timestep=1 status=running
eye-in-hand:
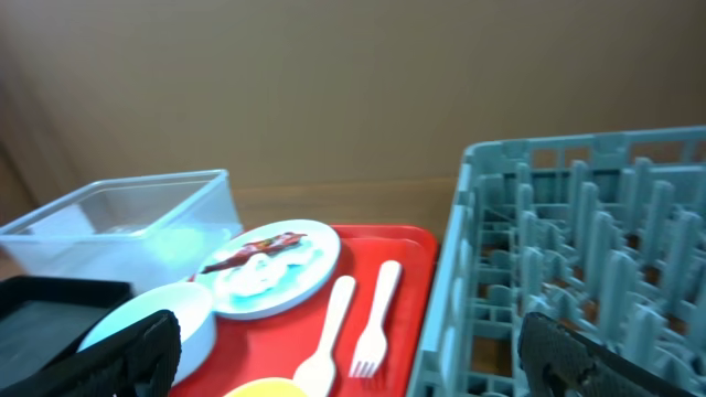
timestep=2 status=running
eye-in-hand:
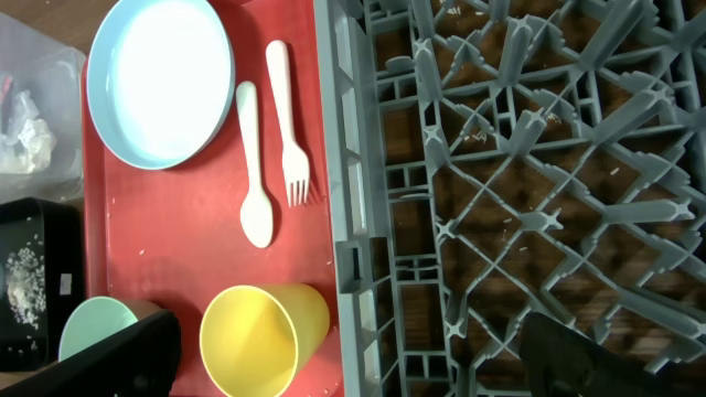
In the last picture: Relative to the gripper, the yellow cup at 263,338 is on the left.
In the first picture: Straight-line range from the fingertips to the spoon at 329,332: 26.2 cm.
